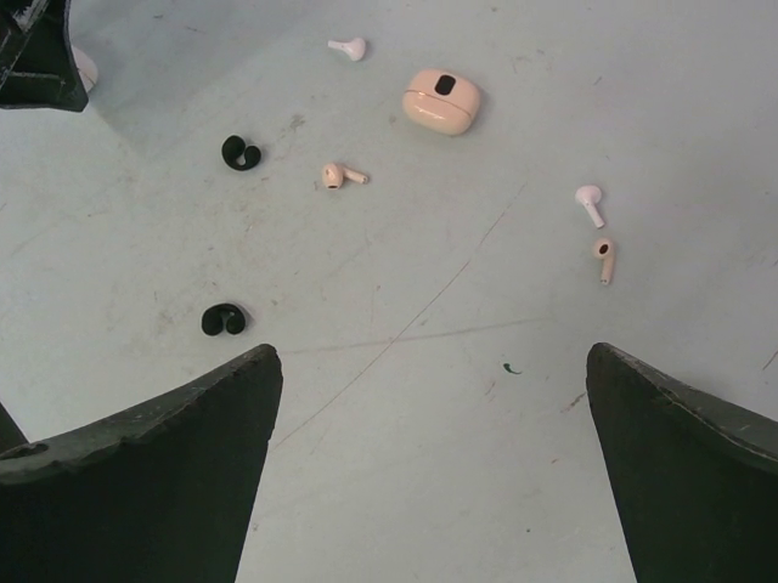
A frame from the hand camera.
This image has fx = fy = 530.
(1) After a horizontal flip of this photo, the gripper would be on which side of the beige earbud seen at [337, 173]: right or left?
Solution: Left.
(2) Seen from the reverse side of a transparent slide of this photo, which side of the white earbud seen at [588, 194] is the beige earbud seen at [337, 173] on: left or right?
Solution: Right.
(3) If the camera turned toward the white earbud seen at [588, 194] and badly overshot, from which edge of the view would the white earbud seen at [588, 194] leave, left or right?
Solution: Left.
